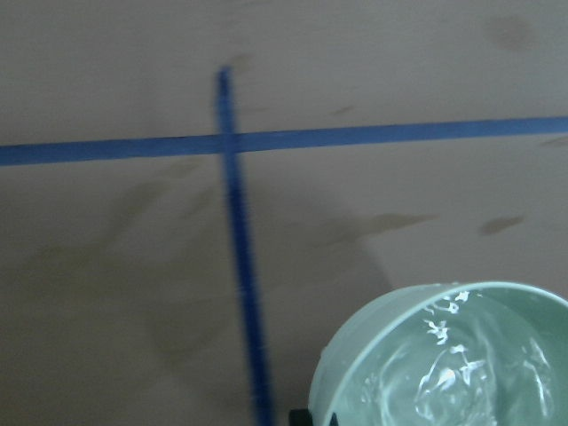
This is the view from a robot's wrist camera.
The spot at pixel (37,62) vs the spot at pixel (392,114): is the first one nearer the camera?
[1] Yes
[2] No
Answer: 1
distance the spot at pixel (231,107) and the spot at pixel (279,327)
[1] 1.3 inches
[2] 4.7 inches
[3] 2.0 inches
[4] 3.1 inches
Answer: 2
How distant is the spot at pixel (37,62) from the spot at pixel (82,124)?
[1] 2.7 inches
[2] 1.4 inches
Answer: 2
How far does the spot at pixel (279,327) lie from the point of view of this shot?
[1] 13.7 inches
[2] 8.8 inches
Answer: 2
What distance separates the spot at pixel (90,125) from the camera?
[1] 3.8 inches
[2] 8.1 inches
Answer: 2
How far back from the lens is the spot at pixel (82,124)?
[1] 8.1 inches
[2] 3.9 inches
Answer: 1
